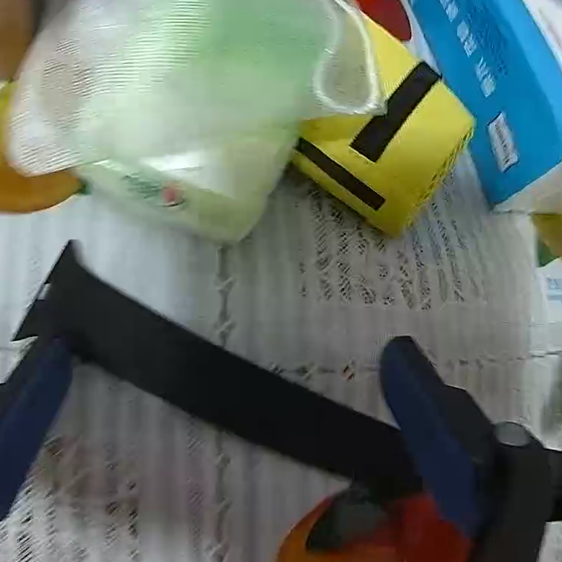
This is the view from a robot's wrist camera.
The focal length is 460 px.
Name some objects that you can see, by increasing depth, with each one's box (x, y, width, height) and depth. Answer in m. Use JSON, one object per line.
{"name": "light green package", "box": [77, 127, 220, 115], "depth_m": 0.118}
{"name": "black strap", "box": [16, 244, 406, 255], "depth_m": 0.121}
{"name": "yellow box", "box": [292, 22, 182, 213], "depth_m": 0.145}
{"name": "black strap", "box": [296, 138, 89, 73], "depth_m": 0.145}
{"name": "black strap", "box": [351, 62, 90, 100], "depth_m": 0.147}

